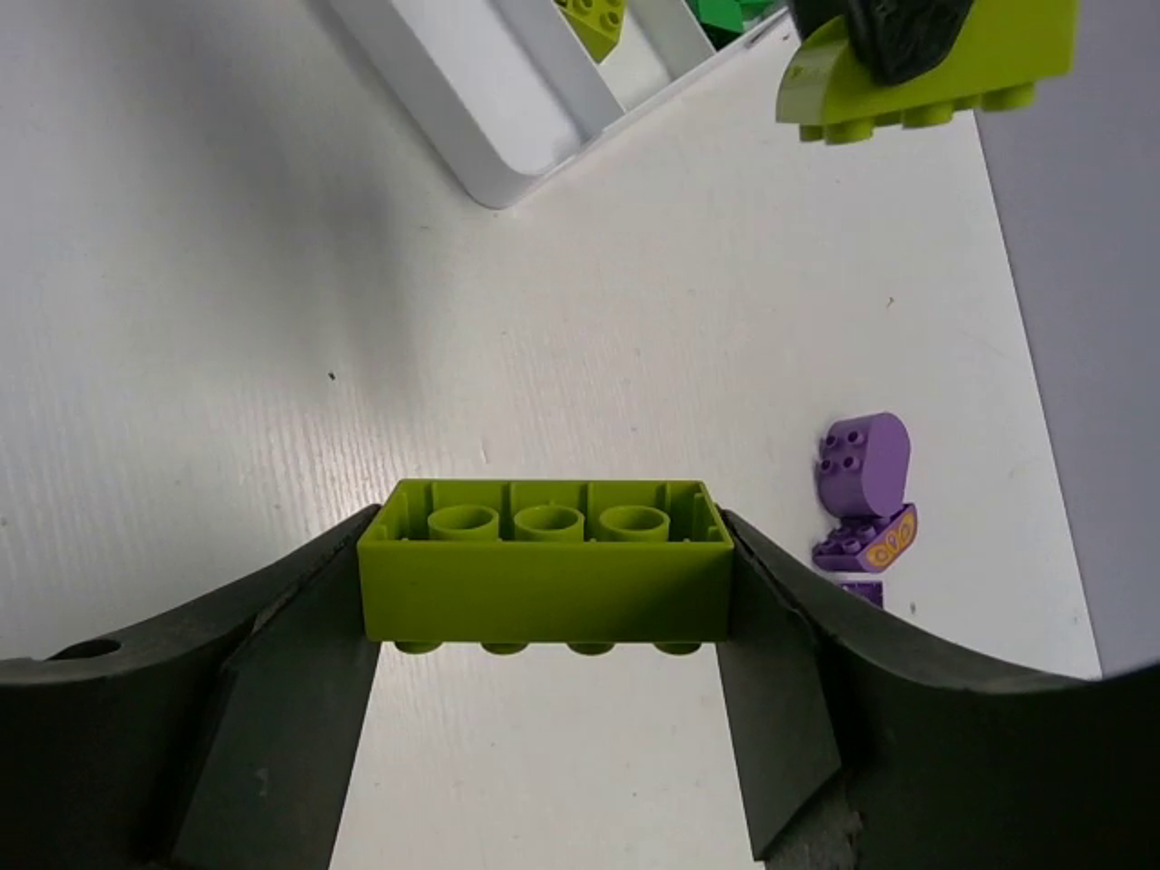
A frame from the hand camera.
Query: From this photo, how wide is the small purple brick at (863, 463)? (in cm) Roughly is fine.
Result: 5 centimetres
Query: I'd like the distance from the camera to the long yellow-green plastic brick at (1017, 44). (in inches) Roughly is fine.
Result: 5 inches
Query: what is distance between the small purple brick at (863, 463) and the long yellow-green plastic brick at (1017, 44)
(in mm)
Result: 296 millimetres
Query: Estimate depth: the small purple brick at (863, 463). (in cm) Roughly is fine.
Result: 40 centimetres
